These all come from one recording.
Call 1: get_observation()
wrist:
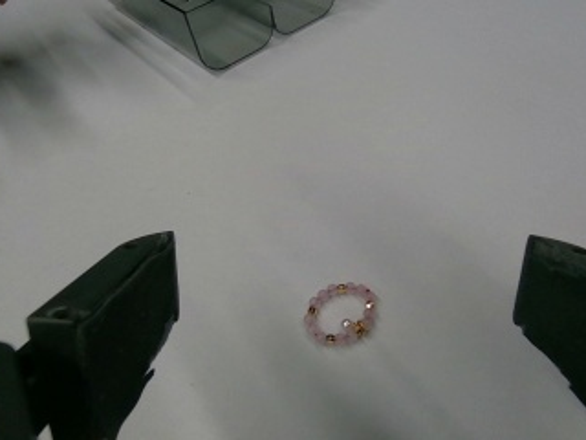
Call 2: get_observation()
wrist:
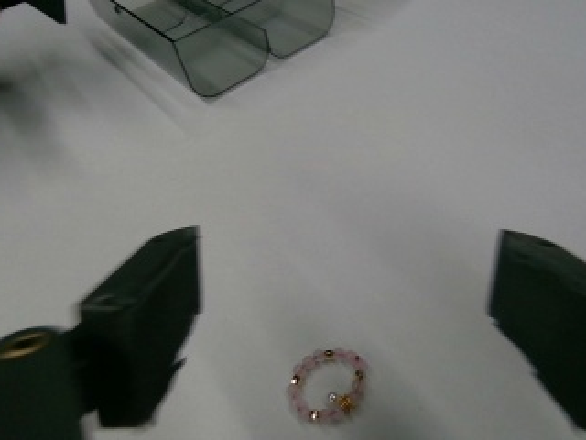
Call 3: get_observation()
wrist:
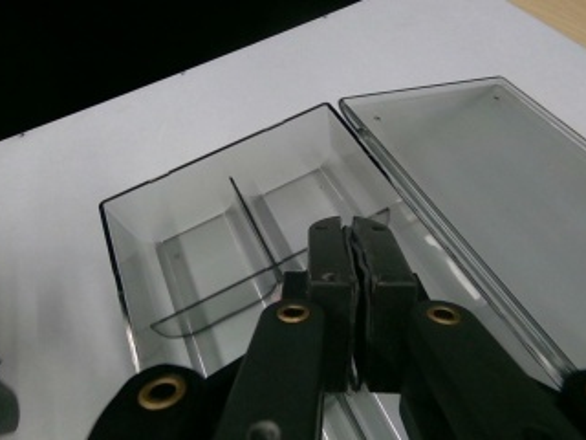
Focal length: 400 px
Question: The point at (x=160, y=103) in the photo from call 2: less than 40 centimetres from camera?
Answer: Yes.

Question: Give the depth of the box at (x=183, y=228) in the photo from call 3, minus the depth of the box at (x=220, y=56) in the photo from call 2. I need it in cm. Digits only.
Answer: -3.8

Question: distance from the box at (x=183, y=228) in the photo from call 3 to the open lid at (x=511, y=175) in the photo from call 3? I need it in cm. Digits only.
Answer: 18.4

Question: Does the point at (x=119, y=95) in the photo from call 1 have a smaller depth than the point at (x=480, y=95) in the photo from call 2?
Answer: No.

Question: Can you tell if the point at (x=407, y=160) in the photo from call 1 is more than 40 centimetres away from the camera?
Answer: No.

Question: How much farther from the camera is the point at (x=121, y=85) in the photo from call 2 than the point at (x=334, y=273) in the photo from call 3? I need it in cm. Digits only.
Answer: 22.3

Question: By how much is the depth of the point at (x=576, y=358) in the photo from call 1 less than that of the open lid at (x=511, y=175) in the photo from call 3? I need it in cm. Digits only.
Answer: 14.0

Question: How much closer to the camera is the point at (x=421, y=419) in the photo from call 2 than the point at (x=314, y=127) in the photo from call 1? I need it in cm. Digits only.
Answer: 9.8

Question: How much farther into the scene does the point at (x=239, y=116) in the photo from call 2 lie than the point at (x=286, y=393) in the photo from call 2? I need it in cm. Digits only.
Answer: 11.0

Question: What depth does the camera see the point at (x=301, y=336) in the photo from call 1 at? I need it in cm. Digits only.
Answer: 15.1

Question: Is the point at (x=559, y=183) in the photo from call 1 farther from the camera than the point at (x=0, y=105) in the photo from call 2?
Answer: No.

